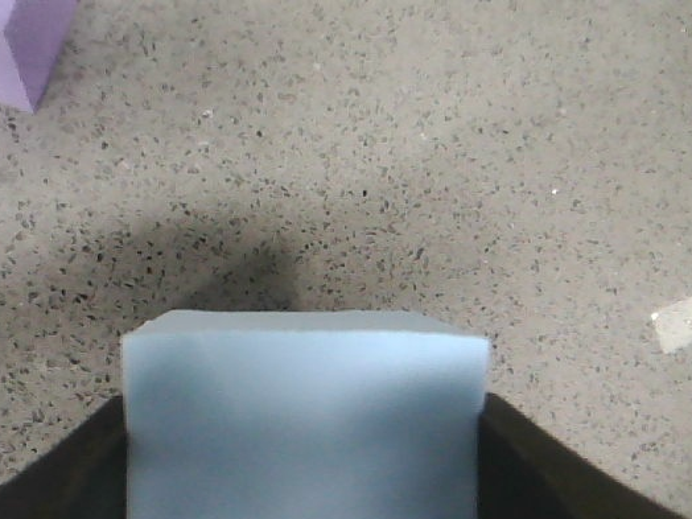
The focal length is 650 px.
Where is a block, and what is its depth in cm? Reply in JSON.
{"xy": [300, 498], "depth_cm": 10.3}
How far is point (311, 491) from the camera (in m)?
0.10
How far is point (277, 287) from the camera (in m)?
0.24
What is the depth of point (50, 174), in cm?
21.9
